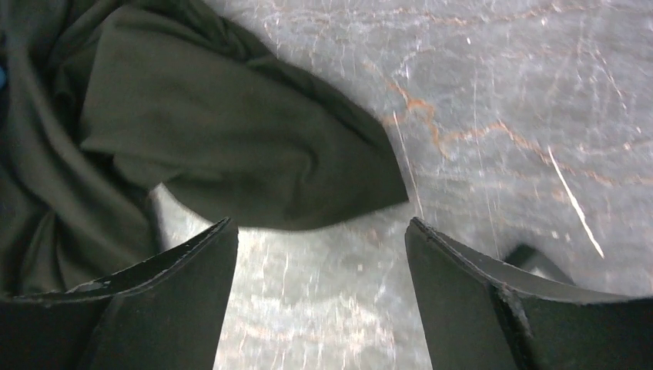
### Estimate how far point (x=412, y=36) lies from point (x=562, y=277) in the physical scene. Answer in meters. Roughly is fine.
0.16

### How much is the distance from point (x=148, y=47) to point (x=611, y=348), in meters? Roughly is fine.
0.21

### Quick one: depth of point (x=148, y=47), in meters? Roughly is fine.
0.18

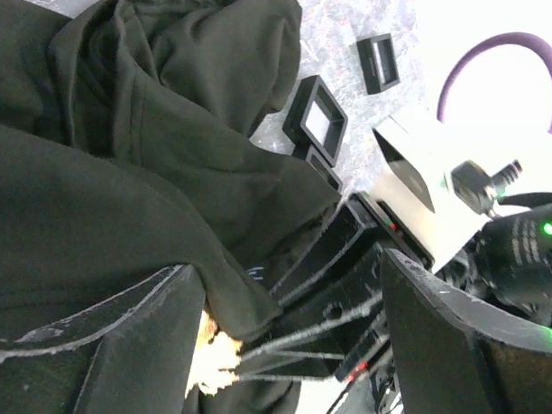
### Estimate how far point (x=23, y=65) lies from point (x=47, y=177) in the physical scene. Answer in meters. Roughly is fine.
0.09

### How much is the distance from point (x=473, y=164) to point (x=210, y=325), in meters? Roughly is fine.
0.14

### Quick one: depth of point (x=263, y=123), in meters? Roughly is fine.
0.36

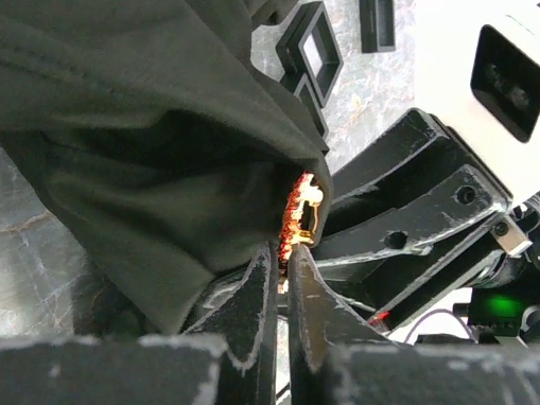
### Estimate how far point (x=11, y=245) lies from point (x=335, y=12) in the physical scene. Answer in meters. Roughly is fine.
0.39

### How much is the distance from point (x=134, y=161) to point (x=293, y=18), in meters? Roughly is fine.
0.27

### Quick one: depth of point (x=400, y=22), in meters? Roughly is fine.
0.65

